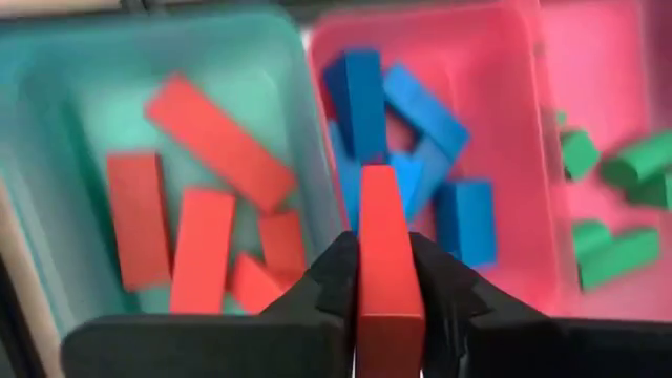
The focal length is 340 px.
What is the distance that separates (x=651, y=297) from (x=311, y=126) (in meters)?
0.37

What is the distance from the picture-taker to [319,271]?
7.8cm

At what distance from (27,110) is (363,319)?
0.17 metres

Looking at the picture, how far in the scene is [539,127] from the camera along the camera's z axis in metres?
0.19

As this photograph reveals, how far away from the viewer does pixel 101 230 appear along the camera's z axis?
18.7cm

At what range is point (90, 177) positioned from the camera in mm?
186

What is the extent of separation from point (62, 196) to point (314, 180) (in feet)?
0.40

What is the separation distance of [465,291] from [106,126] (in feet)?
0.69

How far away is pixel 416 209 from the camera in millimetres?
234

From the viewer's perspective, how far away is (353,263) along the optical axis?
0.272 ft

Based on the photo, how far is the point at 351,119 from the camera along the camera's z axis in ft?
0.68

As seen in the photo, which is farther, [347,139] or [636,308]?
[636,308]

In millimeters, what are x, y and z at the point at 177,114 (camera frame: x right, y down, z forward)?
(-90, -43, 189)

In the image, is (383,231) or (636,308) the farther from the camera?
(636,308)

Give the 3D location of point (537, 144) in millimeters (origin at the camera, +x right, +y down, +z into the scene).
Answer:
(115, -28, 197)

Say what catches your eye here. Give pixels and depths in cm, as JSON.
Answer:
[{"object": "teal tray", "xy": [63, 137], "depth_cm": 17.0}, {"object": "pink tray", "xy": [504, 63], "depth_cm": 20.4}, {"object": "plain red block", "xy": [389, 252], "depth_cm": 9.0}]

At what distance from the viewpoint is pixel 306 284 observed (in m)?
0.07

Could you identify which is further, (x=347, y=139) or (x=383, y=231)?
(x=347, y=139)
